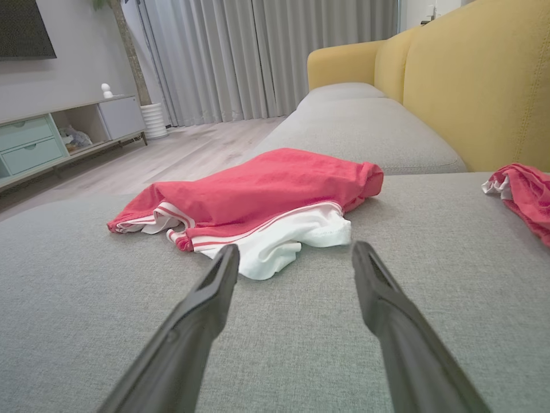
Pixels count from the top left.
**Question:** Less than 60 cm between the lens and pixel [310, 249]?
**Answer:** yep

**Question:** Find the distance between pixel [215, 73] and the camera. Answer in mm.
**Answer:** About 3747 mm.

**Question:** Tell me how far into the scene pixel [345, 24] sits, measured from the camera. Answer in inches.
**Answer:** 128.2 in, roughly.

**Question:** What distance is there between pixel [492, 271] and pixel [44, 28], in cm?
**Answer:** Somewhere around 330.9 cm.

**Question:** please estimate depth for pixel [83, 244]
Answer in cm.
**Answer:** Somewhere near 35.8 cm.

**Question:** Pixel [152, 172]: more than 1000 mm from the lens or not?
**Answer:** yep

